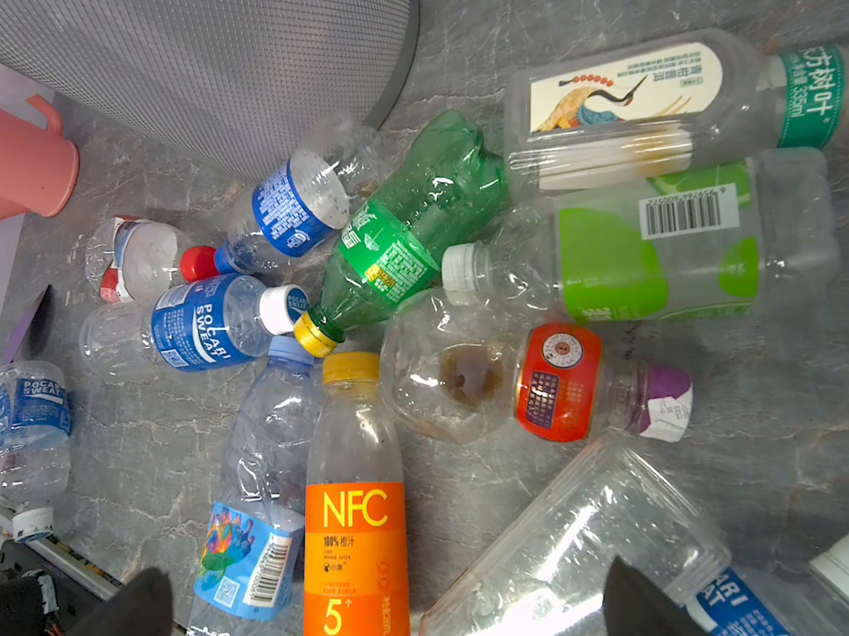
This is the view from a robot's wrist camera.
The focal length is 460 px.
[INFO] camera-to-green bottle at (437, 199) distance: 26 centimeters.
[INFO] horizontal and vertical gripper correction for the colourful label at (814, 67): Right: 18 centimeters, then up: 9 centimeters.
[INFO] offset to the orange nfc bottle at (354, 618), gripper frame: Left: 1 centimeter, then down: 14 centimeters, then forward: 8 centimeters.
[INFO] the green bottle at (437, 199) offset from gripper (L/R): Right: 3 centimeters.
